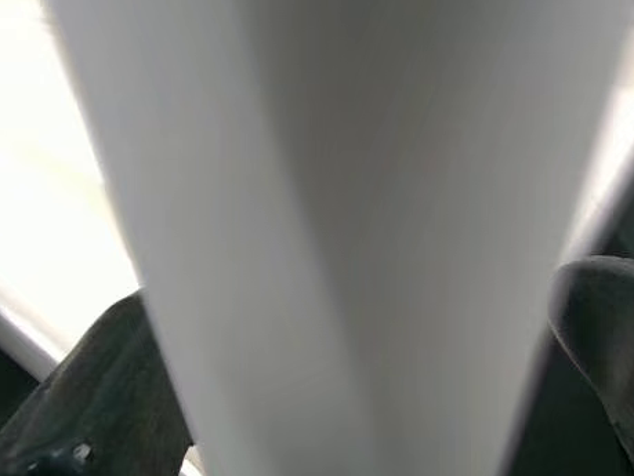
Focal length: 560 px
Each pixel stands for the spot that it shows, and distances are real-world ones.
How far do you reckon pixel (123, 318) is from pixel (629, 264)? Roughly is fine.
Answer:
Approx. 7cm
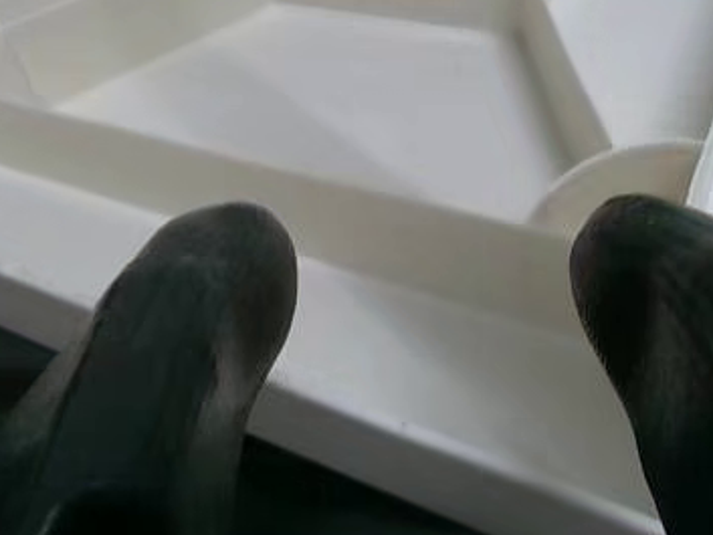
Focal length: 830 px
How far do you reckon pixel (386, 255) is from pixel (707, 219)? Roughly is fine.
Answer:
Approx. 7cm
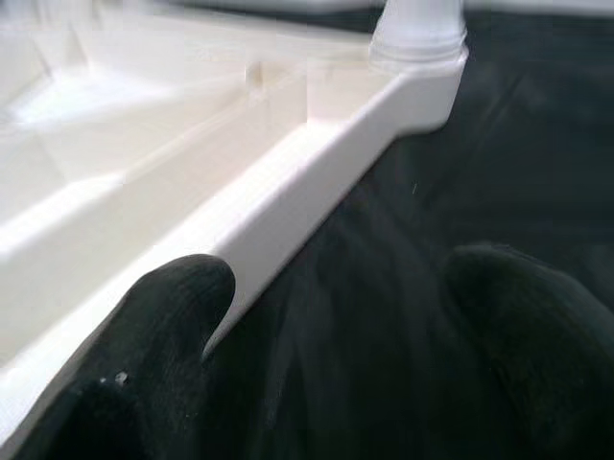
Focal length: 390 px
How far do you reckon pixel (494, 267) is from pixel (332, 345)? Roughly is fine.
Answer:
Approx. 6cm
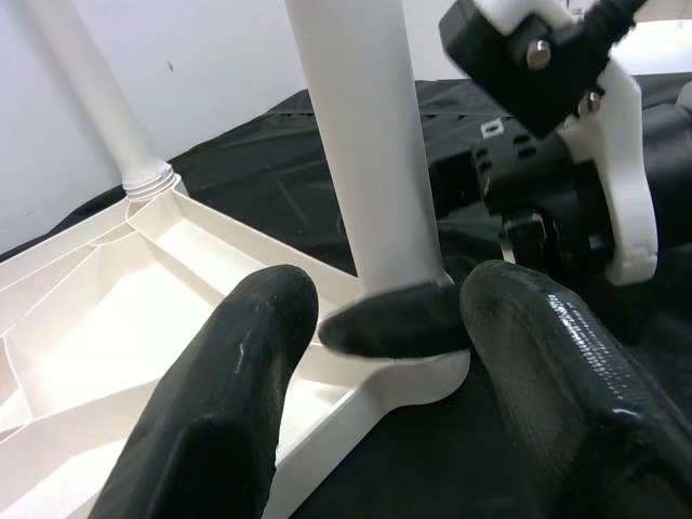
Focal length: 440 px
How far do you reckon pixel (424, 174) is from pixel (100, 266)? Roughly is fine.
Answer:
Approx. 26cm
